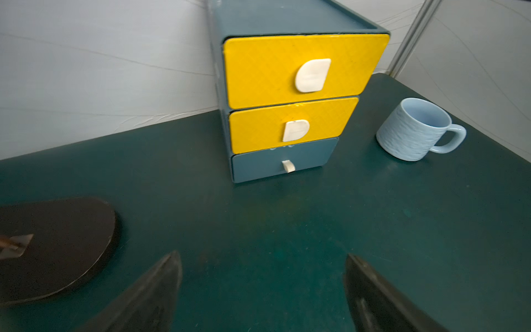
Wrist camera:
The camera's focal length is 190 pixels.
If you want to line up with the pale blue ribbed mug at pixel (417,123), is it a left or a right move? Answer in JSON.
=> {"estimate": "right"}
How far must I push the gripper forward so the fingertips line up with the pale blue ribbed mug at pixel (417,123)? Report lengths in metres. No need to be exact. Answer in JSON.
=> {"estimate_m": 0.27}
